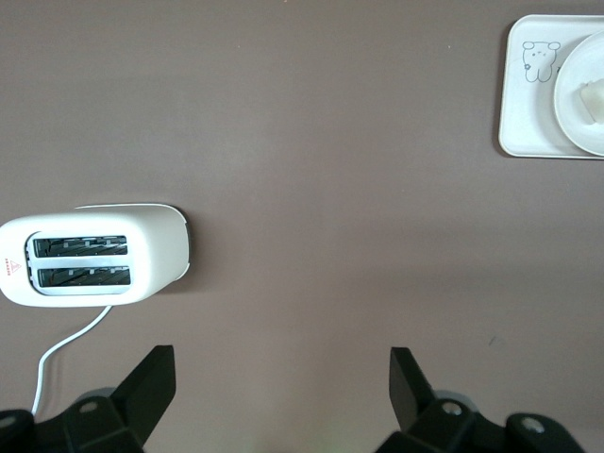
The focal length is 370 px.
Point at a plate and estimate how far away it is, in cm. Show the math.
Pixel: (581, 70)
Opposite edges: (578, 44), (578, 146)
Size in the image = 146 - 44 = 102 px
Real size ≈ 16.0 cm
Depth = focal length × real size / size in the image = 370 × 16.0 / 102 = 58.0 cm
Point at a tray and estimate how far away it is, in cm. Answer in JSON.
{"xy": [542, 41], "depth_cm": 58.7}
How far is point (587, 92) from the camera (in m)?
0.592
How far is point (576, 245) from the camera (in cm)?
62.8
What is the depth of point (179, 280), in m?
0.648
